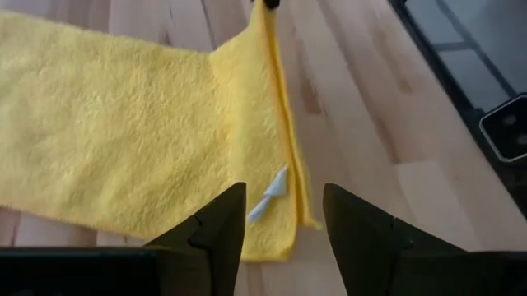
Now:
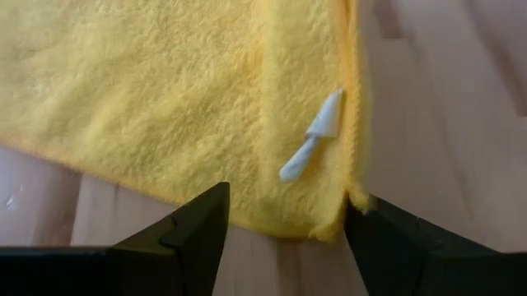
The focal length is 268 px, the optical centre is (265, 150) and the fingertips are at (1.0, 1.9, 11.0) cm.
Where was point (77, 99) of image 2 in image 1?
[90, 173]
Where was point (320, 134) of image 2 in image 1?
[274, 194]
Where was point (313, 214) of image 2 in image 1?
[269, 244]
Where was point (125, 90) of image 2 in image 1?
[127, 165]
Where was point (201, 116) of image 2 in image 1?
[186, 180]
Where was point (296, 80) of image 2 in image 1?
[255, 159]
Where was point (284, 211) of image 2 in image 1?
[248, 243]
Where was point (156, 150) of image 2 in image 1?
[155, 208]
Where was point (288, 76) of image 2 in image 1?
[250, 156]
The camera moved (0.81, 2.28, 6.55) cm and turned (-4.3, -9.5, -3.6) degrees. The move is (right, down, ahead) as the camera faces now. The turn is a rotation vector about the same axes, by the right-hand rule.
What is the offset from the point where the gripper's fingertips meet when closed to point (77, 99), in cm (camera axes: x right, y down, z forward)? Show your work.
In image 1: (90, 173)
Lens distortion: small
With the camera's turn undone = (90, 173) rotated by (4.3, 9.5, 3.6) degrees = (148, 143)
Shift in x = 148 - 77 = 71 px
Pixels from centre = 148 - 265 = -117 px
Depth = (focal length · move right - pixels from centre · move ahead) / shift = (268 · 0.81 - (-117) · 6.55) / 71 = (217.08 - (-766.35)) / 71 = 983.43 / 71 = 13.9 cm
Right of the camera = (x - centre x) · depth / focal length = (77 - 265) · 13.9 / 268 = -9.8 cm
Down from the camera = (y - centre y) · depth / focal length = (99 - 150) · 13.9 / 268 = -2.6 cm
Offset = (right, down, depth) - fingertips = (-9.8, -2.6, 13.9) - (1.0, 1.9, 11.0) = (-10.8, -4.5, 2.9) cm
Would closing now pinch that exact spot? no
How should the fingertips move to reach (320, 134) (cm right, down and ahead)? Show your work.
In image 1: (274, 194)
Lens distortion: small
With the camera's turn undone = (274, 194) rotated by (4.3, 9.5, 3.6) degrees = (317, 176)
Shift in y = 176 - 134 = 42 px
Pixels from centre = 176 - 150 = 26 px
Depth = (focal length · move down - pixels from centre · move ahead) / shift = (268 · 2.28 - 26 · 6.55) / 42 = (611.04 - 170.3) / 42 = 440.74 / 42 = 10.5 cm
Right of the camera = (x - centre x) · depth / focal length = (320 - 265) · 10.5 / 268 = 2.2 cm
Down from the camera = (y - centre y) · depth / focal length = (134 - 150) · 10.5 / 268 = -0.6 cm
Offset = (right, down, depth) - fingertips = (2.2, -0.6, 10.5) - (1.0, 1.9, 11.0) = (1.2, -2.5, -0.5) cm
Would closing now pinch that exact spot? no
